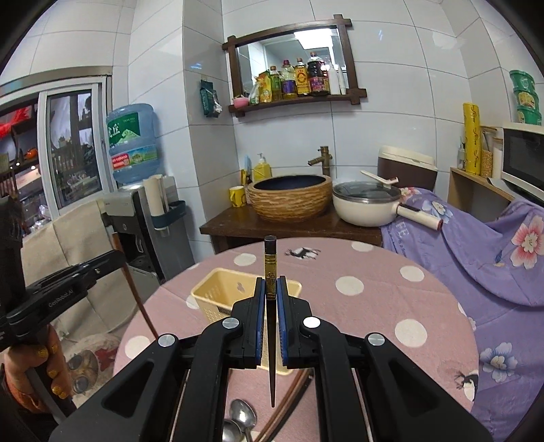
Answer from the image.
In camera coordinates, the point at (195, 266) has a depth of 629 mm.
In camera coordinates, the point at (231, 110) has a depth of 1069 mm.
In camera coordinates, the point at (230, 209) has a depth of 1134 mm.
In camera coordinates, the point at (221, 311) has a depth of 253 mm.
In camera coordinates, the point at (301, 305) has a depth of 90 mm.
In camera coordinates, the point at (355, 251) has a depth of 594 mm.
